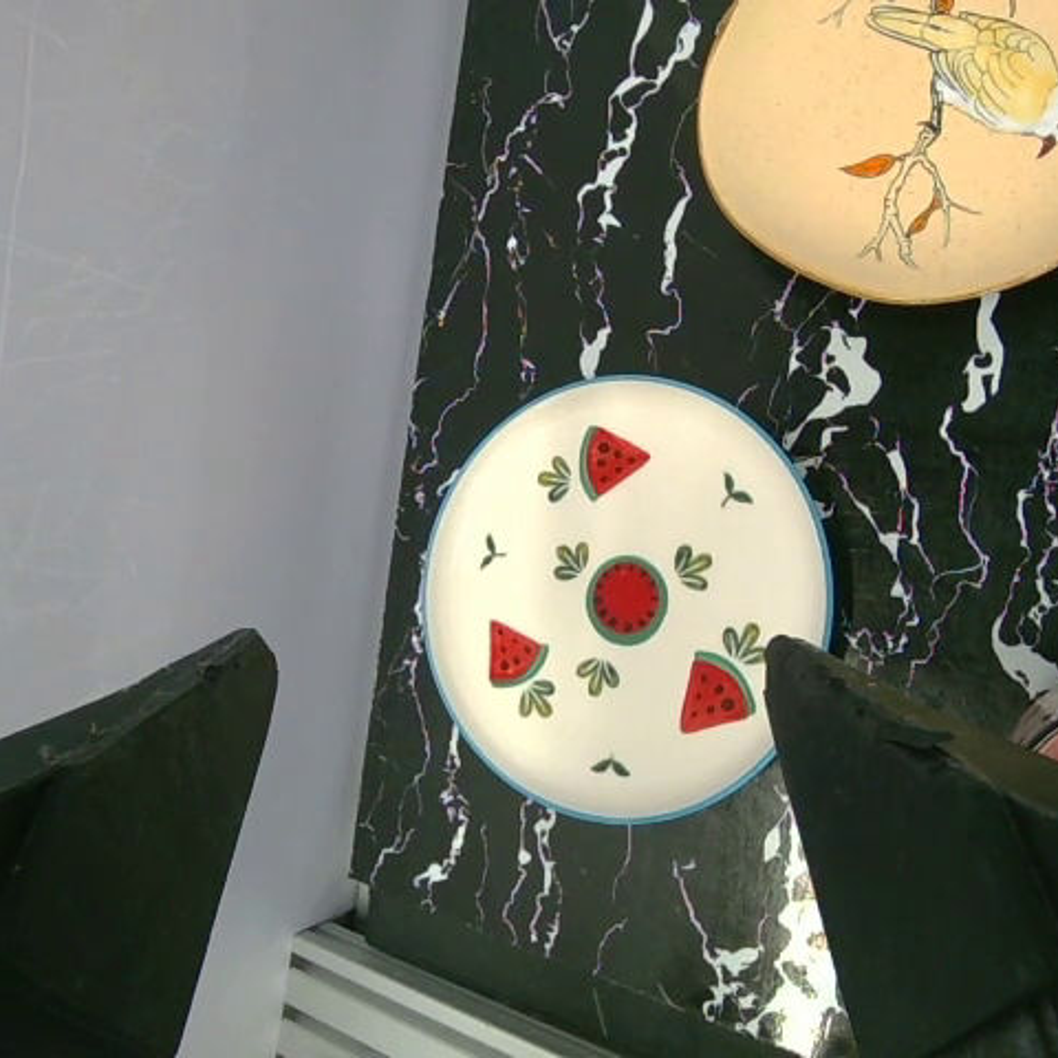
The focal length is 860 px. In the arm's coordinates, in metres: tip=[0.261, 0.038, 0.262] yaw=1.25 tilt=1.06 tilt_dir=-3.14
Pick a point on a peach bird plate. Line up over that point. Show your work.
Peach bird plate: pixel (915, 153)
Where the gripper would land: (817, 642)
Offset right in the image: about 0.048 m
Offset up in the image: about 0.205 m
Image right, in the arm's axes = (cos(yaw), sin(yaw)) = (cos(1.25), sin(1.25)) = (0.315, 0.949)
Image up, in the arm's axes = (-sin(yaw), cos(yaw)) = (-0.949, 0.315)
Move = offset right * image right + offset up * image up = 0.048 * (0.315, 0.949) + 0.205 * (-0.949, 0.315) = (-0.179, 0.110) m
Goal = tip + move = (0.261, 0.038) + (-0.179, 0.110) = (0.082, 0.148) m
Length of the move = sqrt((-0.179)^2 + 0.110^2) = 0.210 m
Lined up before moving (within 0.02 m)? 0.210 >= 0.02, so no
